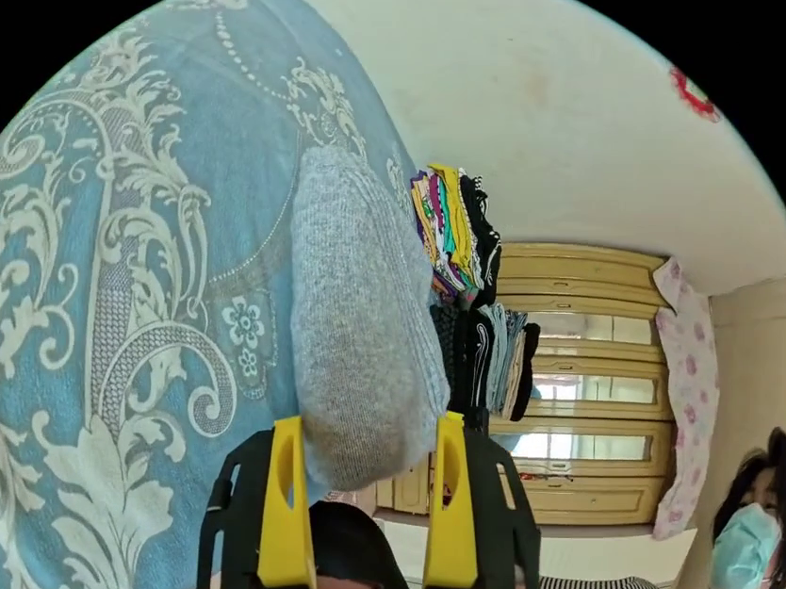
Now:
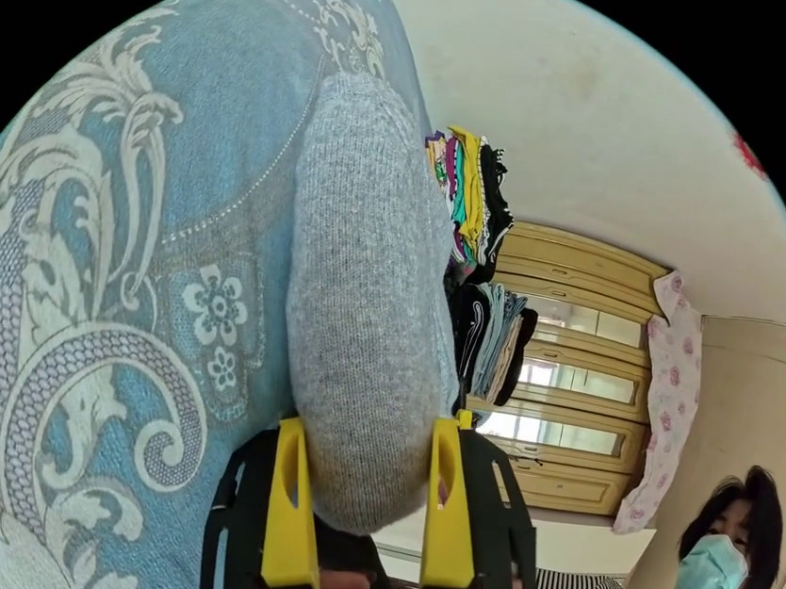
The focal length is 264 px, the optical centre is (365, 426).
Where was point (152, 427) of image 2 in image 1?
[201, 390]
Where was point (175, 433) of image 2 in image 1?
[215, 398]
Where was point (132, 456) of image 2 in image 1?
[186, 404]
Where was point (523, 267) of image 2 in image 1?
[526, 286]
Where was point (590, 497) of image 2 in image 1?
[626, 506]
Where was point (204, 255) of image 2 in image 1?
[234, 290]
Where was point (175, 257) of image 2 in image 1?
[217, 291]
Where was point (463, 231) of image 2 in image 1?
[455, 259]
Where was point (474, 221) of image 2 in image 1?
[464, 249]
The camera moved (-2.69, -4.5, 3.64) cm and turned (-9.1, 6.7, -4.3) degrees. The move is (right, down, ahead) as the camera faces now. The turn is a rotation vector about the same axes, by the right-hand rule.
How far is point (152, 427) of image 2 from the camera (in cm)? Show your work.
In image 1: (201, 390)
Lens distortion: too large to triangulate
Estimated depth ≈ 7.1 cm
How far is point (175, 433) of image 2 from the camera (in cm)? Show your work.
In image 1: (215, 398)
Lens distortion: too large to triangulate
Estimated depth ≈ 8.1 cm
